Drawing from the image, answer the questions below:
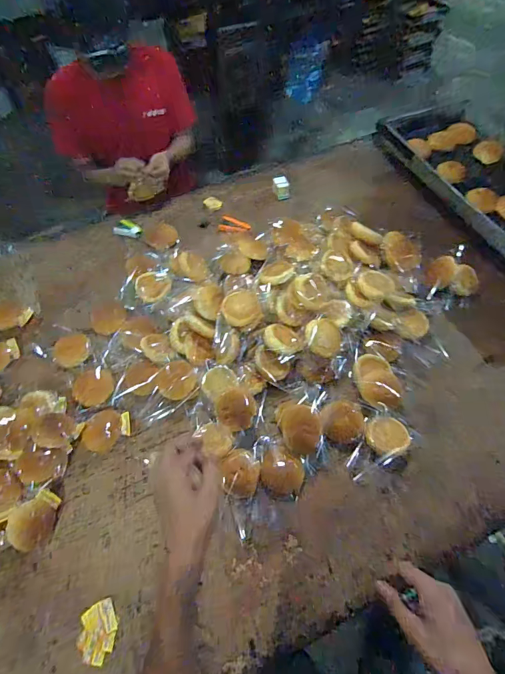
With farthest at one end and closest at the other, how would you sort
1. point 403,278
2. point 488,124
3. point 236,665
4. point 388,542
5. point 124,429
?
1. point 488,124
2. point 403,278
3. point 124,429
4. point 388,542
5. point 236,665

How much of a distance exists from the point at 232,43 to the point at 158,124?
37.2 centimetres

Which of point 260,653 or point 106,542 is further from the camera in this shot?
point 106,542

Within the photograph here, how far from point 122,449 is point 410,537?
24.87 inches

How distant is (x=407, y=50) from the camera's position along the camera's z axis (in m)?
1.292

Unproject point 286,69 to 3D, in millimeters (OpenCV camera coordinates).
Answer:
(120, -969, 1347)

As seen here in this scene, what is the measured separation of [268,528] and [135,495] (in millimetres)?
297

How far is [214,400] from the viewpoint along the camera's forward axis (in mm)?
868

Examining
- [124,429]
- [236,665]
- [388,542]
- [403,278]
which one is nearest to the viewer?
[236,665]

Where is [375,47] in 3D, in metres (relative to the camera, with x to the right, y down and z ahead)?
(0.421, -0.997, 1.293)

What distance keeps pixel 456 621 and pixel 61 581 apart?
684mm

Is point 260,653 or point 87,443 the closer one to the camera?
point 260,653

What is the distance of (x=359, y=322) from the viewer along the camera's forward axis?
0.957 metres

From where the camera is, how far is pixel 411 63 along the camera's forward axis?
1.296 m

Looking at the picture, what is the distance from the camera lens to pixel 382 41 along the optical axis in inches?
50.44

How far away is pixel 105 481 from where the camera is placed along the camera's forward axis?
84.8cm

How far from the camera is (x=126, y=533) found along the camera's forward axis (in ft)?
2.670

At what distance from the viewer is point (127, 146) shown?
4.113 ft

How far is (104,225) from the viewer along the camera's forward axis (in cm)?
115.9

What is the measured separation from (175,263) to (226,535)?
26.26 inches

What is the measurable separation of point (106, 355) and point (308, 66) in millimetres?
1250

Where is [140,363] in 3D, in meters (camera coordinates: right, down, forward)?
(-0.284, 0.066, 0.960)

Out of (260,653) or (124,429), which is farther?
(124,429)
